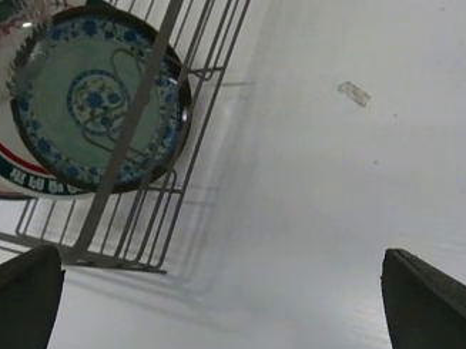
you're the gripper. is the plate at (71, 108) less than 20 cm from your fingertips? Return a boolean.
false
